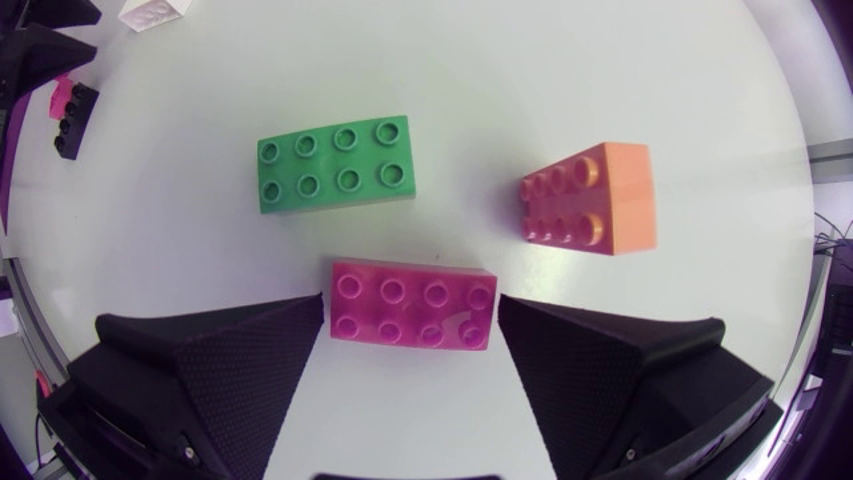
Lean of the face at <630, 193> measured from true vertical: 89 degrees
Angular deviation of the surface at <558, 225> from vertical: 1 degree
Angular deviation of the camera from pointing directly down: 4 degrees
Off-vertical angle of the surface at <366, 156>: 89 degrees
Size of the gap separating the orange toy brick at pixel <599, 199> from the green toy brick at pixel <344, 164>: 4.4 centimeters
